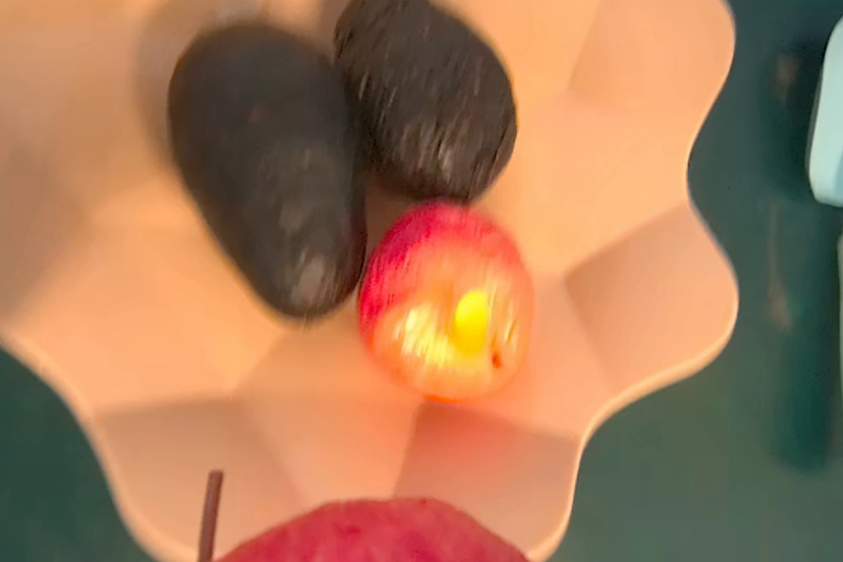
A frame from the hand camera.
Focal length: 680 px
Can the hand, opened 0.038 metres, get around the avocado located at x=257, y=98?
No.
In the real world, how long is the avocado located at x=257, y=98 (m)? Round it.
It's about 0.08 metres long.
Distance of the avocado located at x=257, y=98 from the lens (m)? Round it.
Around 0.19 metres.
